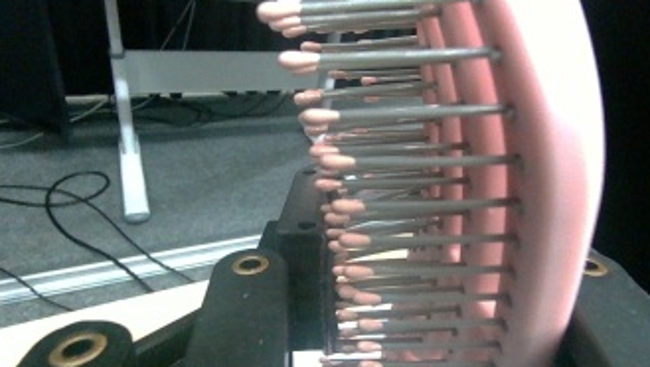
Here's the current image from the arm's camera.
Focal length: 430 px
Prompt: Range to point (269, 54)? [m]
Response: about 1.631 m

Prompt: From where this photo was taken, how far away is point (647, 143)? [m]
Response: about 0.985 m

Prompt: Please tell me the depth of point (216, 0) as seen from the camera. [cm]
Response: about 157.7 cm

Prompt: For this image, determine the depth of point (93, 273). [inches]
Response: about 46.4 in

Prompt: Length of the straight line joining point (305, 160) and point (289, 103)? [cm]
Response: about 50.8 cm

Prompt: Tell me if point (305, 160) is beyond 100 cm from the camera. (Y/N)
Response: Y

